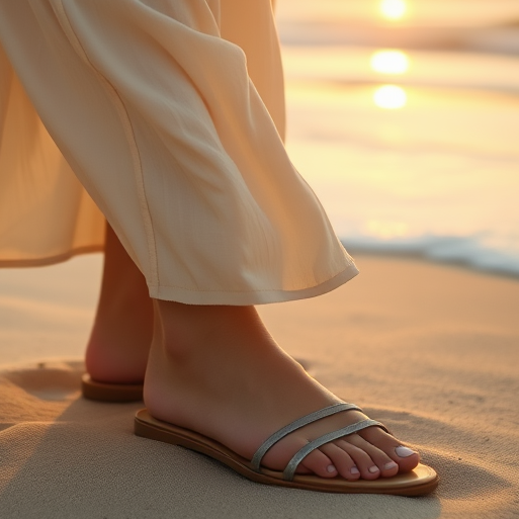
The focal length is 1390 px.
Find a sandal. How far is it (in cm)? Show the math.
Position in the image: (289, 476)
Opposite edges: (134, 430), (438, 482)
Span in pixels = √((438 − 134)² + (482 − 430)²) = 308 px
Real span ≈ 23.0 cm
Distance = focal length × real span ÷ span in pixels = 1390 × 23.0 ÷ 308 = 103.8 cm
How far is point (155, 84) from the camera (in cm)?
102.8
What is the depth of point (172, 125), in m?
1.016
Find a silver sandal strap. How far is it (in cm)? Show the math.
Position in the image: (295, 428)
Opposite edges: (249, 463), (351, 403)
Span in pixels = √((351 − 249)² + (463 − 403)²) = 118 px
Real span ≈ 9.0 cm
Distance = focal length × real span ÷ span in pixels = 1390 × 9.0 ÷ 118 = 106.0 cm
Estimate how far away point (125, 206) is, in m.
1.049
